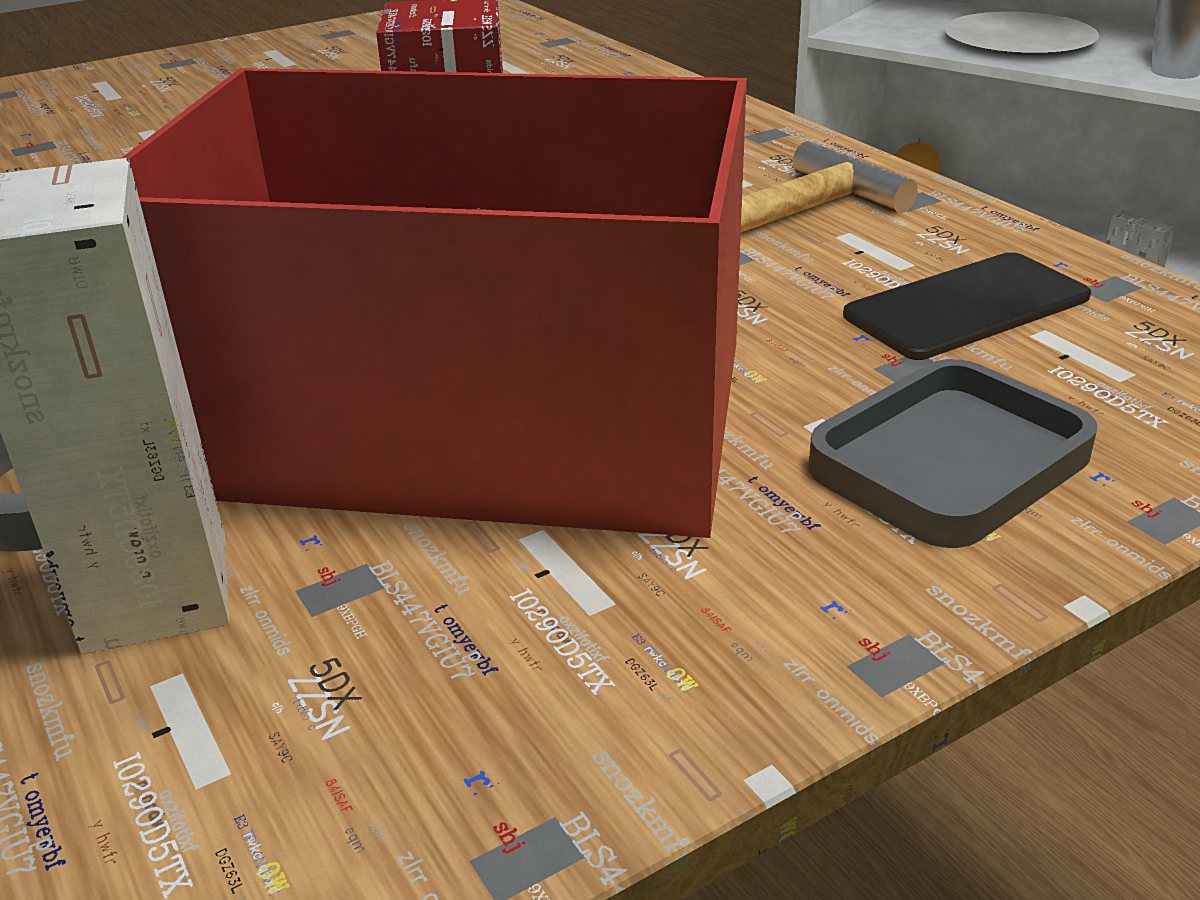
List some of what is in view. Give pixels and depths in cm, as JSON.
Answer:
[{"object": "phone", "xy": [965, 305], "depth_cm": 79.2}, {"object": "box", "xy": [103, 411], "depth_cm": 49.3}]

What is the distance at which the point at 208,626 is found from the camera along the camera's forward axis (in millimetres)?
565

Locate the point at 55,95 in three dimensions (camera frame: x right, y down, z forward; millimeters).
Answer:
(-557, -363, 1244)

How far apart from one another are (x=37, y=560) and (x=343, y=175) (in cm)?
29.0

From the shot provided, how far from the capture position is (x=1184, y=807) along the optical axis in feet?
4.484

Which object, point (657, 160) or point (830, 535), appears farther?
point (657, 160)

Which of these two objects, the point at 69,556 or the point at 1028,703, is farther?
the point at 1028,703

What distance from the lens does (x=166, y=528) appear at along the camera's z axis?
530 millimetres

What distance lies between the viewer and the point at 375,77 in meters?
0.708

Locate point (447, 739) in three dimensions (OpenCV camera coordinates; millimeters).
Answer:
(-63, 120, 506)

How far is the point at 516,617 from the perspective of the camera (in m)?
0.567

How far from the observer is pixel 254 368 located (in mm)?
597

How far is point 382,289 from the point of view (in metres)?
0.561

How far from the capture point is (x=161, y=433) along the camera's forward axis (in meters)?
0.505

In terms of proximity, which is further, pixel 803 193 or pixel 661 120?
pixel 803 193

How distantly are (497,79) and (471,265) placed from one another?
199mm

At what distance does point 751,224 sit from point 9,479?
0.531 meters

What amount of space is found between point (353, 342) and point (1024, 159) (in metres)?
1.691
